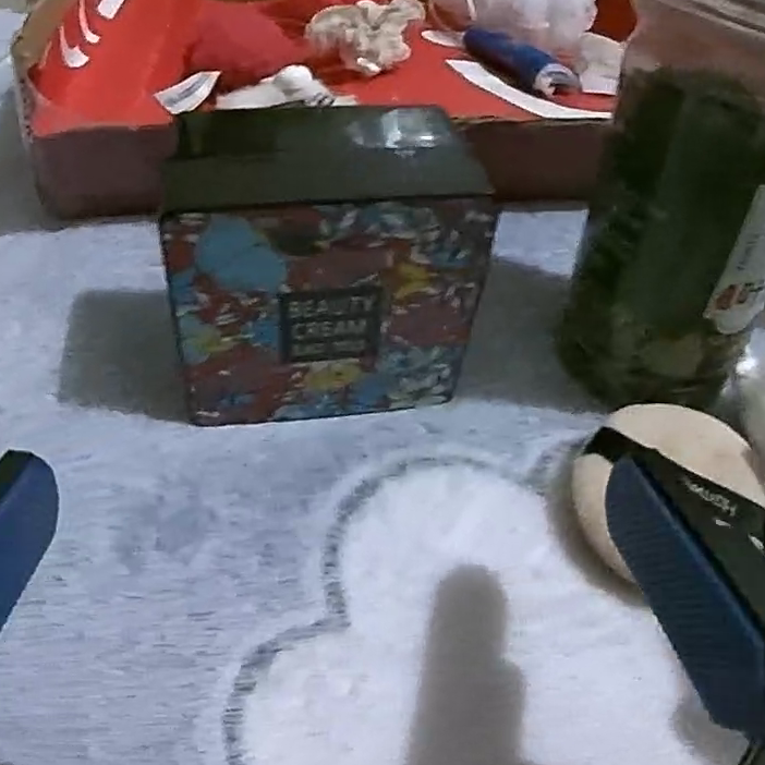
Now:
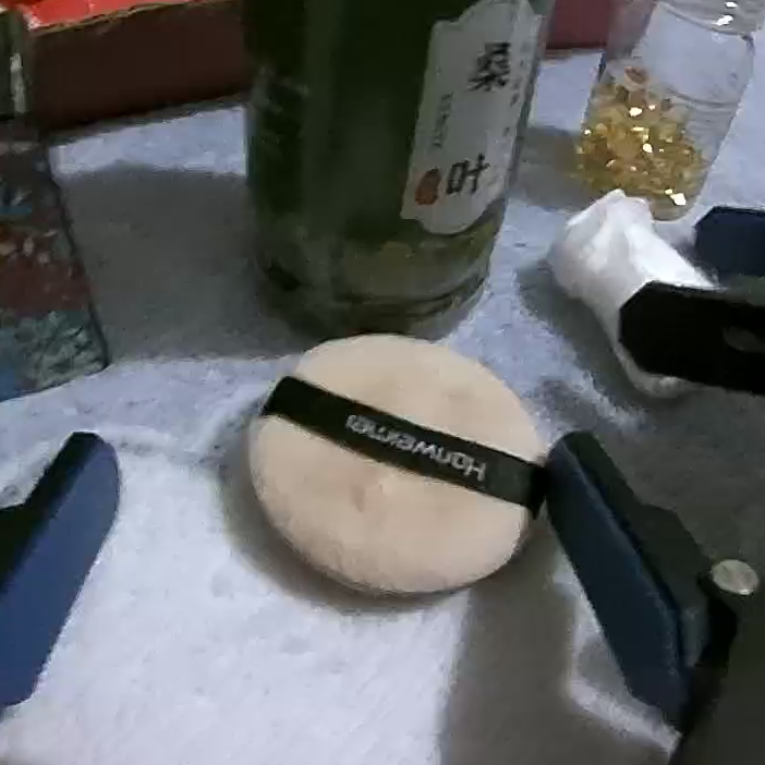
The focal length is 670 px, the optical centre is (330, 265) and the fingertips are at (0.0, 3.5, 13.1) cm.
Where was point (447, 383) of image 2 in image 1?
[712, 445]
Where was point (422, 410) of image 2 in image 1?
[696, 463]
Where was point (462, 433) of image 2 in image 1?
[724, 482]
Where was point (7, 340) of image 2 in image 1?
[391, 363]
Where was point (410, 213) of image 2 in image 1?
[709, 314]
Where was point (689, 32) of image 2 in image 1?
out of view
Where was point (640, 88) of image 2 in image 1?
out of view
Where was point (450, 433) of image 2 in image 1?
[716, 481]
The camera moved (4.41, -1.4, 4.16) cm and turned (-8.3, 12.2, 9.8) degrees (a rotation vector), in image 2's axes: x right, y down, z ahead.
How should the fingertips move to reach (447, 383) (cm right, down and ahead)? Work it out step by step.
In image 1: (712, 445)
Lens distortion: too large to triangulate
Estimated depth: about 12.2 cm
Right of the camera = (x - centre x) * depth / focal length = (447 - 330) * 12.2 / 670 = 2.1 cm
Down from the camera = (y - centre y) * depth / focal length = (383 - 265) * 12.2 / 670 = 2.1 cm
From the fingertips = (right, down, depth) - fingertips = (2.1, 2.1, 12.2) - (0.0, 3.5, 13.1) = (2.1, -1.4, -0.9) cm
If I closed now, would that point be between the fingertips? maybe
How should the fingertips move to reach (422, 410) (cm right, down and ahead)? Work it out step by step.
In image 1: (696, 463)
Lens distortion: too large to triangulate
Estimated depth: about 11.8 cm
Right of the camera = (x - centre x) * depth / focal length = (422 - 330) * 11.8 / 670 = 1.6 cm
Down from the camera = (y - centre y) * depth / focal length = (410 - 265) * 11.8 / 670 = 2.6 cm
From the fingertips = (right, down, depth) - fingertips = (1.6, 2.6, 11.8) - (0.0, 3.5, 13.1) = (1.6, -0.9, -1.3) cm
If I closed now, would that point be between the fingertips? maybe
